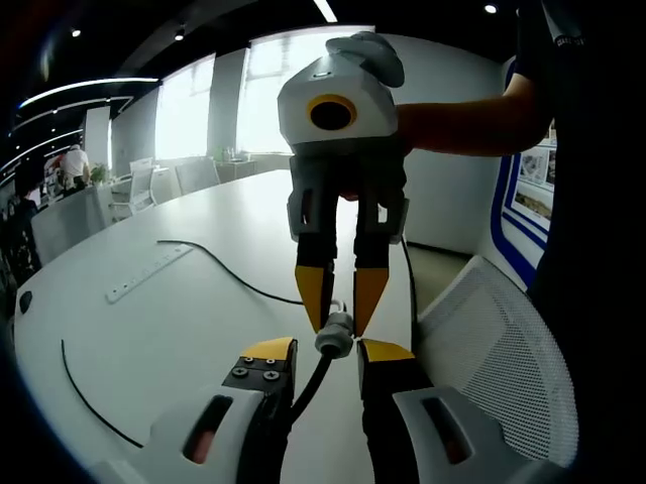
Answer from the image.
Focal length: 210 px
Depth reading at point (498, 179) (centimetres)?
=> 155
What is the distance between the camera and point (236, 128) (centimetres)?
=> 261
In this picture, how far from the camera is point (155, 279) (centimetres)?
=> 38
